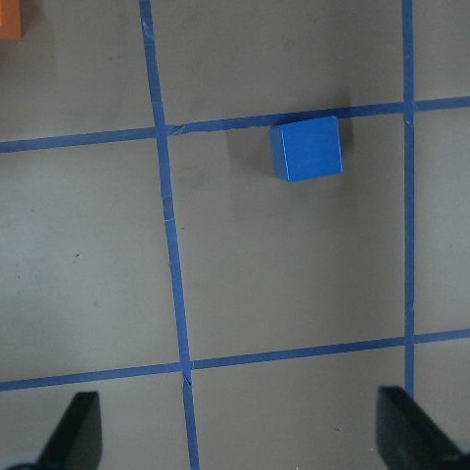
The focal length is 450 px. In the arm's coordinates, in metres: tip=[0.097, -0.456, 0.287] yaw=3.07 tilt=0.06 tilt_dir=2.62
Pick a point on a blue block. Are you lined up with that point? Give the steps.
Blue block: at (305, 147)
Where the gripper would land: (200, 256)
Offset right in the picture ≈ 0.089 m
Offset up in the picture ≈ 0.102 m
Picture right, in the arm's axes = (cos(yaw), sin(yaw)) = (cos(3.07), sin(3.07)) = (-0.997, 0.072)
Picture up, in the arm's axes = (-sin(yaw), cos(yaw)) = (-0.072, -0.997)
Move = offset right × picture right + offset up × picture up = 0.089 × (-0.997, 0.072) + 0.102 × (-0.072, -0.997) = (-0.096, -0.095) m
Target = tip + move = (0.097, -0.456) + (-0.096, -0.095) = (0.001, -0.551) m
Length of the move = √((-0.096)² + (-0.095)²) = 0.135 m
Lined up (within 0.02 m)? 0.135 ≥ 0.02, so no
